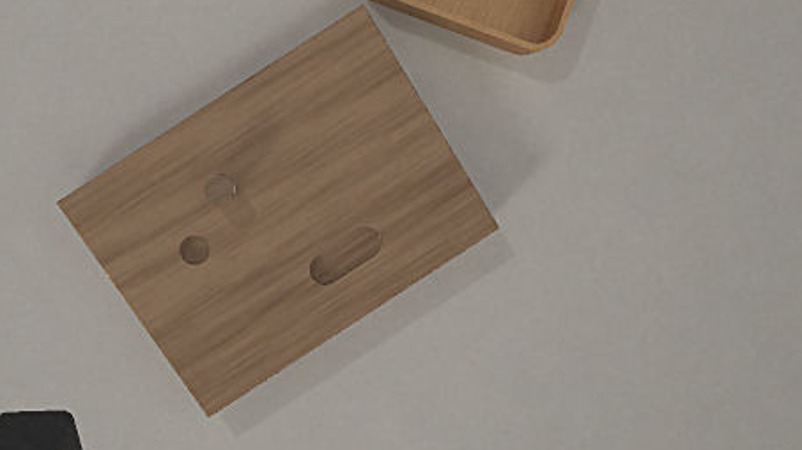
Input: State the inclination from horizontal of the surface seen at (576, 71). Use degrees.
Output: About 0°
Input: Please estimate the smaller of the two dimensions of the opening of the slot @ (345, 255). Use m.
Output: About 0.011 metres
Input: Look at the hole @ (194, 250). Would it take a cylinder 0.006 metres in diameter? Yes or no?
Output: Yes
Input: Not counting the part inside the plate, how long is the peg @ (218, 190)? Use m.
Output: About 0.012 metres
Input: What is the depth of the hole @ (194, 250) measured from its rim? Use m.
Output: About 0.003 metres
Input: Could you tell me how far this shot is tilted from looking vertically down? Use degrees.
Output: About 12°
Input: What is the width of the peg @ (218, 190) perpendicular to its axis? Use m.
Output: About 0.009 metres
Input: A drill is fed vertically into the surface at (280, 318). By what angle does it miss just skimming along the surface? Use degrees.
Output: About 90°
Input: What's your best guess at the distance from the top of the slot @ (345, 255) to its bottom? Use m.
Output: About 0.003 metres
